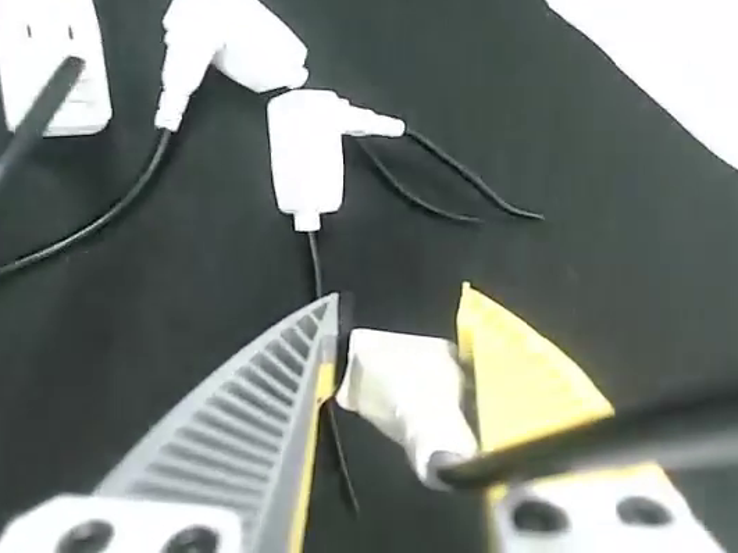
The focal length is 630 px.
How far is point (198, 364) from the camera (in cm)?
24.5
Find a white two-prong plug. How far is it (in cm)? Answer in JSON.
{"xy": [395, 393], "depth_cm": 10.6}
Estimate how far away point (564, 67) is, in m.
0.407
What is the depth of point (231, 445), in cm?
8.5
